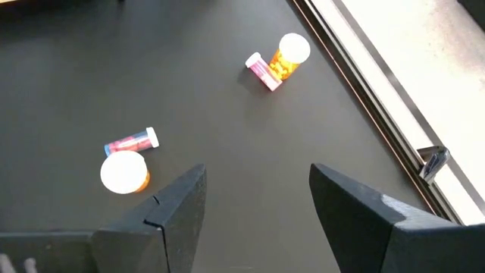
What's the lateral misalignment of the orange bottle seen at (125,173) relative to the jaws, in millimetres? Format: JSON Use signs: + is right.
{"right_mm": -134}
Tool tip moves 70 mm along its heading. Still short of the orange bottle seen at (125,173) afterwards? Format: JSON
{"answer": true}
